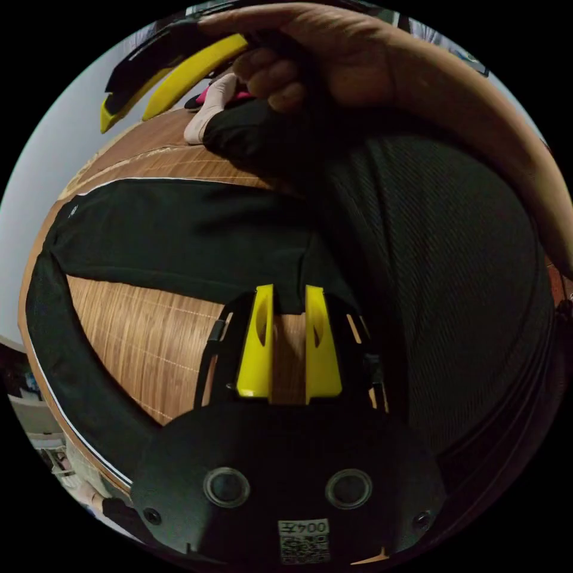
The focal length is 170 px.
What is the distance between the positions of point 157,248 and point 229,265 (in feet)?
0.462

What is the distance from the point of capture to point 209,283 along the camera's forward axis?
0.216 meters

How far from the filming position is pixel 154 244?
22.4cm

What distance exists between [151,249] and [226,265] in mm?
149

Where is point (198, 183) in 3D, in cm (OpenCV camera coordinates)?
(-18.0, -21.4, 26.5)

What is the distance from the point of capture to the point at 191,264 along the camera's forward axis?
0.219 m

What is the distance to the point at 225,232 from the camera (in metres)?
0.234

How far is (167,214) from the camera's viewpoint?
0.242 meters

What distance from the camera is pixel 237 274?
0.701ft

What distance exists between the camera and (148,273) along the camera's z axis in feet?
0.697

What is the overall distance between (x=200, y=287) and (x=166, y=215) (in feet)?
0.556

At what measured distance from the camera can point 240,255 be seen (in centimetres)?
22.1

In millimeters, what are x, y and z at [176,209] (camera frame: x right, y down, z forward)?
(-204, -148, 246)

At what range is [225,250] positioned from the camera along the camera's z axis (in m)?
0.224

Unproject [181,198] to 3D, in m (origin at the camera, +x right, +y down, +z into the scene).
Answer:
(-0.206, -0.177, 0.253)

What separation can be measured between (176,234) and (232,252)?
0.364 ft
